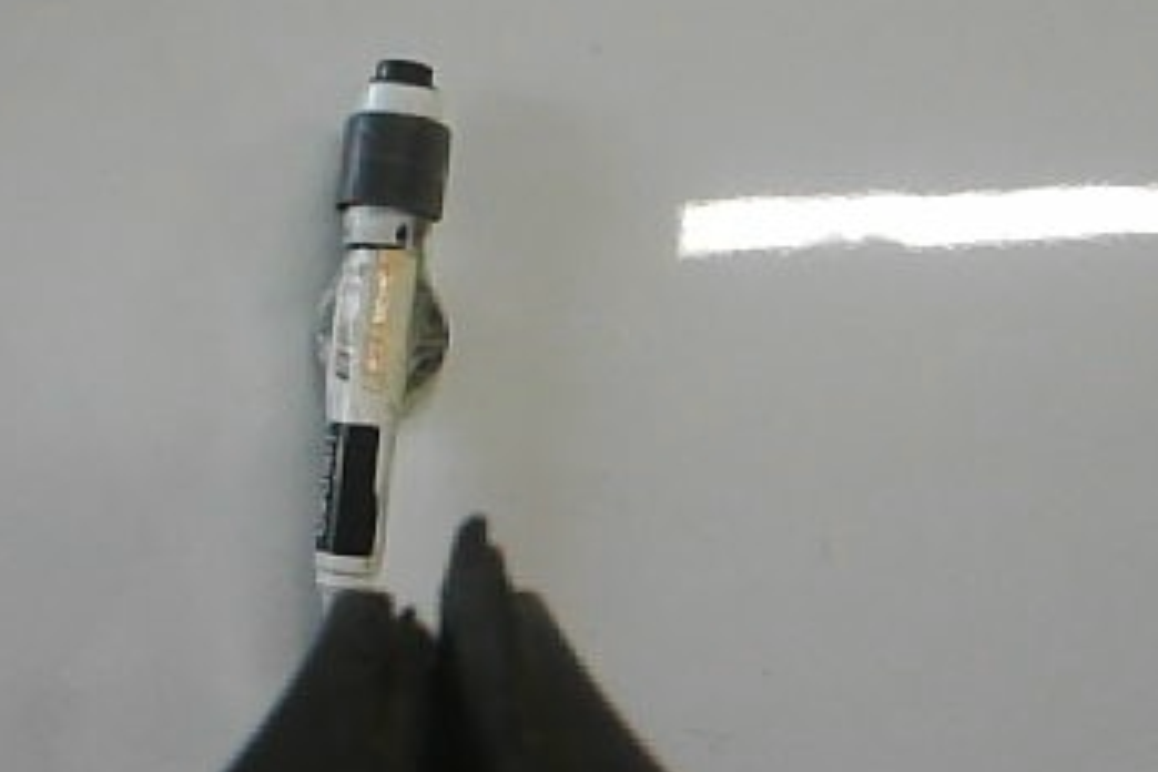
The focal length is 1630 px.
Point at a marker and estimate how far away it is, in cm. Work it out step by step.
Pixel: (394, 158)
Endpoints: (328, 325), (414, 333)
Span in the image = √((414 - 328)² + (333 - 325)²) = 86 px
Real span ≈ 1.9 cm
Distance = focal length · real span / span in the image = 1630 · 1.9 / 86 = 36.0 cm
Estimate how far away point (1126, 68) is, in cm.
36.5
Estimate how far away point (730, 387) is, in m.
0.37
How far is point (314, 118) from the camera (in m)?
0.39
